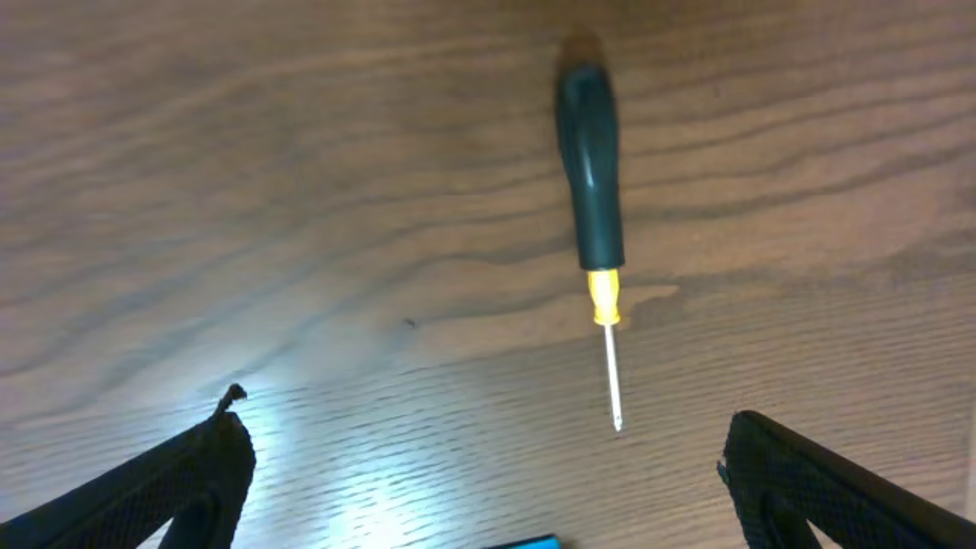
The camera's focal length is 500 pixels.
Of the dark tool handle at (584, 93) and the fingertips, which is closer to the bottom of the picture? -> the fingertips
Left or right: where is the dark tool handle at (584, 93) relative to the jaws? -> right
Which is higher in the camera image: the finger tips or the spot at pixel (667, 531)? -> the finger tips
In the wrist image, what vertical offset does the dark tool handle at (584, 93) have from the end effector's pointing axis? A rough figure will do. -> up: 6cm
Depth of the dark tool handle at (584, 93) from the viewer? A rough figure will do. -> 18cm
